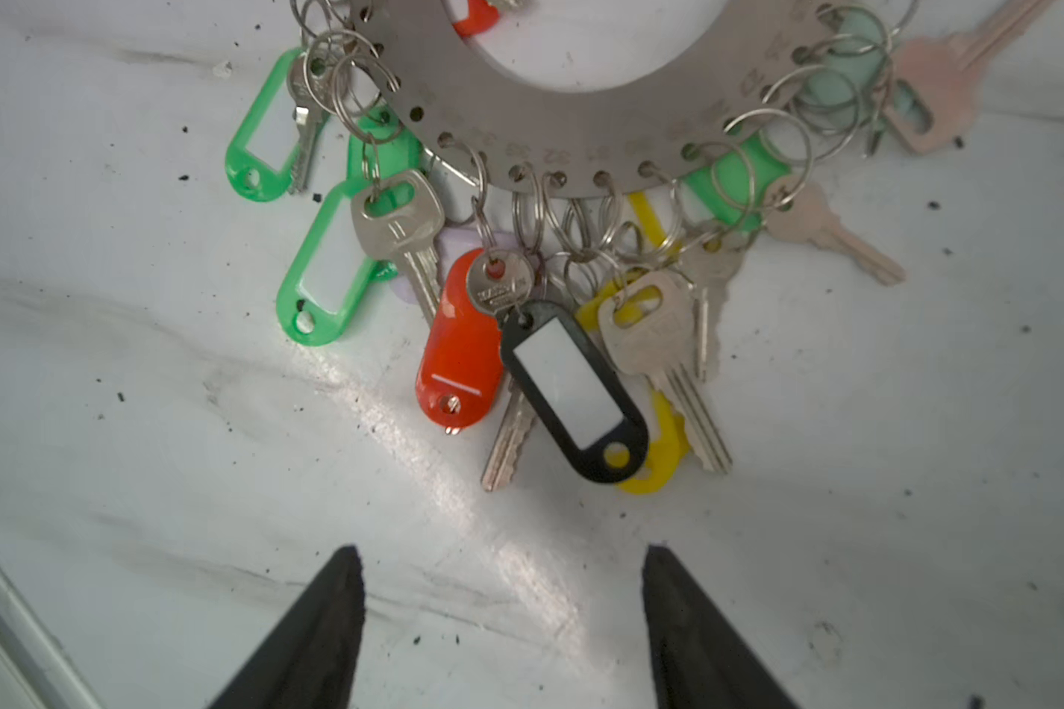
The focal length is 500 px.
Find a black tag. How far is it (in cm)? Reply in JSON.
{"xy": [559, 369], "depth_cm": 13.1}
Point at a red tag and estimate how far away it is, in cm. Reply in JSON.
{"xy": [460, 369], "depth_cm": 13.8}
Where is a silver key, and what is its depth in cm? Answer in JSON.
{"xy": [649, 348], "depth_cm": 13.4}
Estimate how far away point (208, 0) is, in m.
0.165
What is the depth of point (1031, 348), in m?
0.122
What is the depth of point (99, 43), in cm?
17.2
